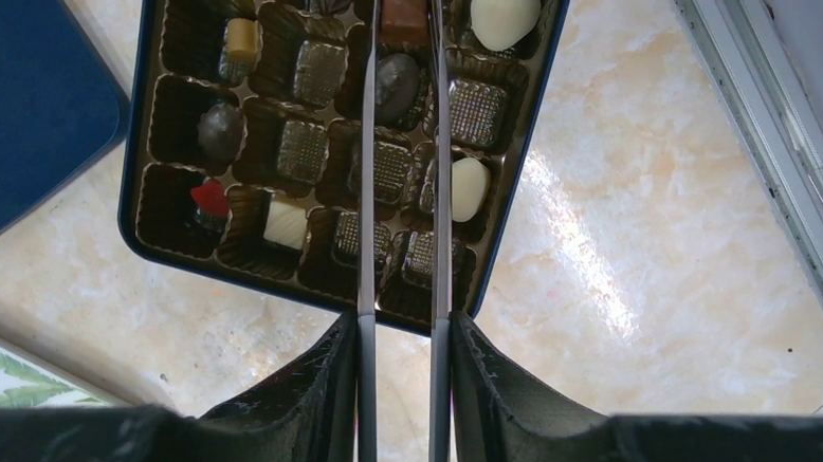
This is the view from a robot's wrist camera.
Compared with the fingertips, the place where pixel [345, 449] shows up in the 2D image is lower.
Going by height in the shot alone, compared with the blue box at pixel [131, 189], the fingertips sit lower.
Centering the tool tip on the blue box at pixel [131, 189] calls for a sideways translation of 139 millimetres left.
